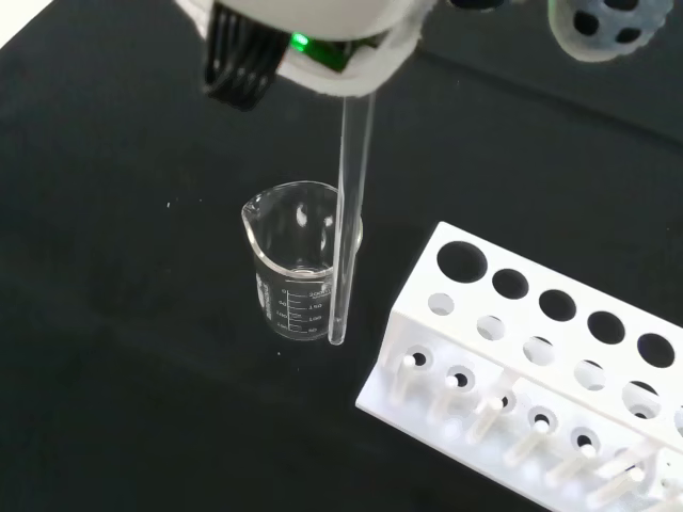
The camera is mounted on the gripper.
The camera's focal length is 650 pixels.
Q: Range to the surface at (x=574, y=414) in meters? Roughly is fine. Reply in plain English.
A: The distance from the camera to the surface at (x=574, y=414) comes out to 0.42 m.
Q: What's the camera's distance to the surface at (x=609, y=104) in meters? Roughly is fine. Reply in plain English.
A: The surface at (x=609, y=104) has a depth from the camera of 0.57 m.
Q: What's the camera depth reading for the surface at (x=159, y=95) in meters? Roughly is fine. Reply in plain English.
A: The picture puts the surface at (x=159, y=95) at a depth of 0.56 m.
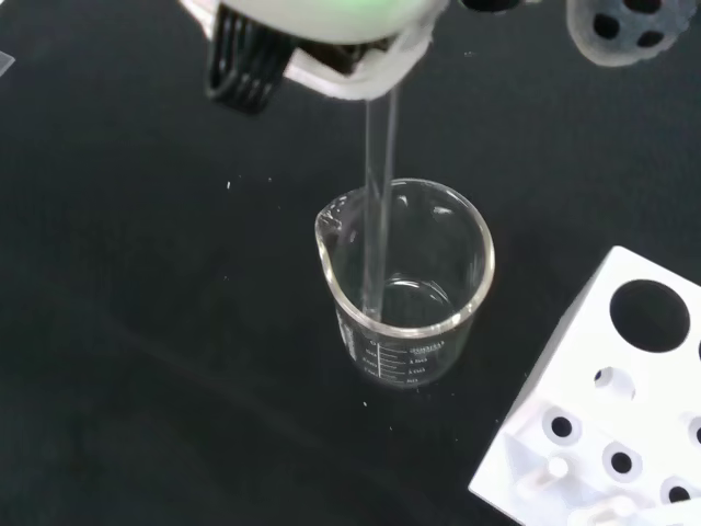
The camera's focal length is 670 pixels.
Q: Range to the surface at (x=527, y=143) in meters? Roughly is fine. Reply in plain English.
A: The distance from the camera to the surface at (x=527, y=143) comes out to 0.39 m.
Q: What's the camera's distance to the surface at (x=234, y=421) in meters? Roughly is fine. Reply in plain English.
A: The surface at (x=234, y=421) has a depth from the camera of 0.34 m.
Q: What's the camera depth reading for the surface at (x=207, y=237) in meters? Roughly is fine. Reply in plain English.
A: The picture puts the surface at (x=207, y=237) at a depth of 0.38 m.
